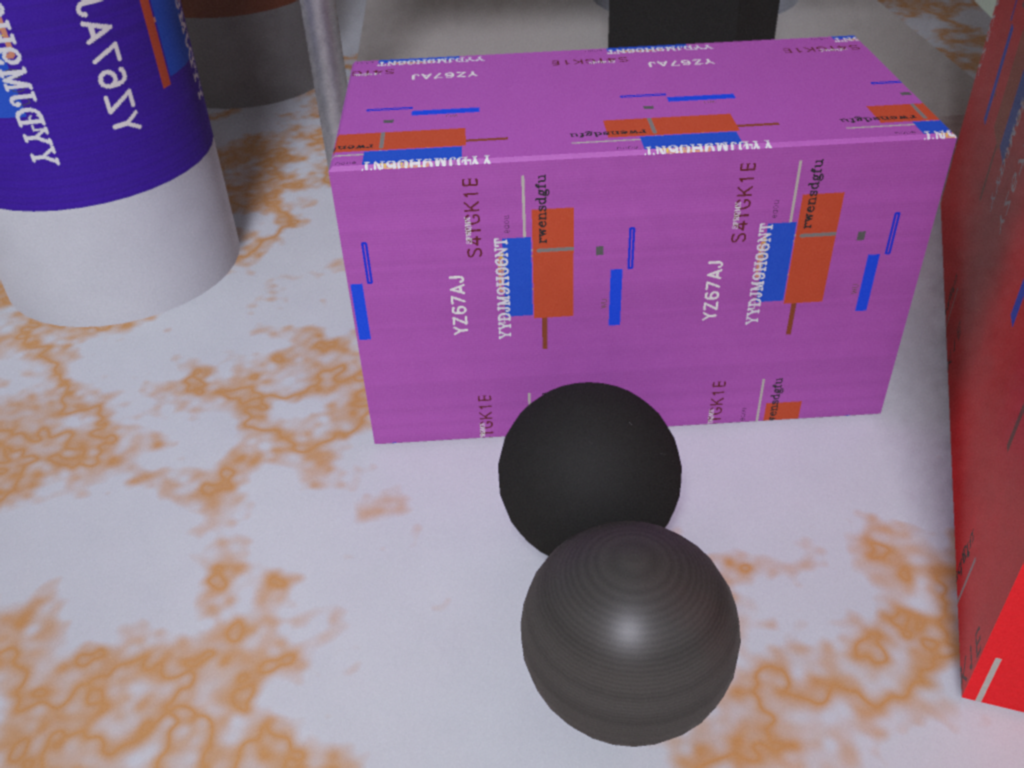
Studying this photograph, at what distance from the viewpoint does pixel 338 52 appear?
12.97 inches

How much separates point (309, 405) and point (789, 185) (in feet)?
0.449

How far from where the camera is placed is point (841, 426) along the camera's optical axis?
0.244 m

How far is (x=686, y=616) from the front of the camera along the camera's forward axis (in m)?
0.156

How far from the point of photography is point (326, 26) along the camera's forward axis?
12.67 inches

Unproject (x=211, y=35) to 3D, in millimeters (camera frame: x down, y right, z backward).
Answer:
(-150, -129, -404)

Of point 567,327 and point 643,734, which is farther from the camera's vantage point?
point 567,327

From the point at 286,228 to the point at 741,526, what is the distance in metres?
0.199

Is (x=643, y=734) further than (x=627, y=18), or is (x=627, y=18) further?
(x=627, y=18)

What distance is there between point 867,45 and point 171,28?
1.010 feet

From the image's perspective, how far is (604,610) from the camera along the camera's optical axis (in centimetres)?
15.6

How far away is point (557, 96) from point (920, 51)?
27.3 cm

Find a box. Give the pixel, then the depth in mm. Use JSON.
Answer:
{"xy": [632, 230], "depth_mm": 208}

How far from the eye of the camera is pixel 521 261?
0.212 metres

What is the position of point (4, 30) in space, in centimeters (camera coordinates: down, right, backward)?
(-8.9, -12.7, -23.6)

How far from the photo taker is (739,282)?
0.218 metres

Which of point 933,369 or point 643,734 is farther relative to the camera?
point 933,369

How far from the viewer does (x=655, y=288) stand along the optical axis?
0.716 feet
